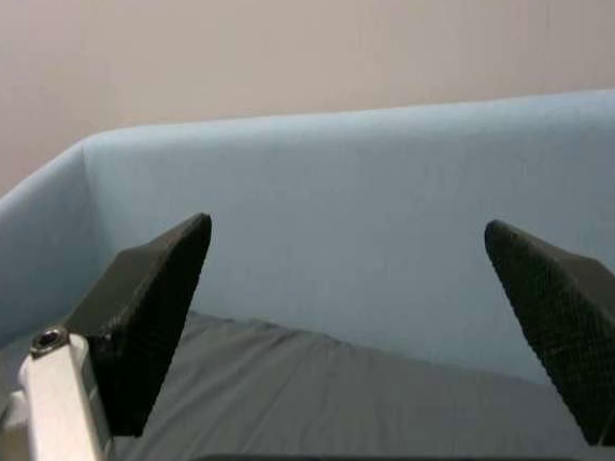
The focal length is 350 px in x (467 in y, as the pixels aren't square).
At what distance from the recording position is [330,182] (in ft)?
2.276

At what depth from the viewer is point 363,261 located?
26.94 inches

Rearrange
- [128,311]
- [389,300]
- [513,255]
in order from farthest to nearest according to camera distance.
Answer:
[389,300]
[513,255]
[128,311]

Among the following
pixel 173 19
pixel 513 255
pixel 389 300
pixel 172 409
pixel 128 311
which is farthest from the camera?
pixel 173 19

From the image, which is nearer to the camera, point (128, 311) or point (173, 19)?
point (128, 311)

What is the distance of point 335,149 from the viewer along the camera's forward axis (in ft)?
2.237

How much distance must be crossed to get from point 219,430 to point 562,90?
737 mm

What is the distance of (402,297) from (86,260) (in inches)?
32.93

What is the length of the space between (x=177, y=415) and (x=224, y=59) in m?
0.635

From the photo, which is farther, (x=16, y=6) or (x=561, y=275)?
(x=16, y=6)

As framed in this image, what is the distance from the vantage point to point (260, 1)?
0.808m

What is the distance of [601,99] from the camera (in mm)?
525

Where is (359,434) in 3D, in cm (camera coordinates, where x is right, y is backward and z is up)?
(7.2, -47.8, -21.2)

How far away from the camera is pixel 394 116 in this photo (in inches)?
25.74

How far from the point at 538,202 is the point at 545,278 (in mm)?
556

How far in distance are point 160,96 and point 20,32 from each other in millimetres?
535

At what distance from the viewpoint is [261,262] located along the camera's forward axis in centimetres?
78.1

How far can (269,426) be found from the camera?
0.497 meters

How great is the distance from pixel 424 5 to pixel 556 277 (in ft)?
2.327

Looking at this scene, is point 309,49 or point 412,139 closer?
point 412,139

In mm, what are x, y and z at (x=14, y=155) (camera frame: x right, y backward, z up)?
(-1040, -1260, 201)

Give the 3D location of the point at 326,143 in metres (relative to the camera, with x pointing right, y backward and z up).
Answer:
(0.037, -0.689, 0.129)

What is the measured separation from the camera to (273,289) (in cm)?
77.7
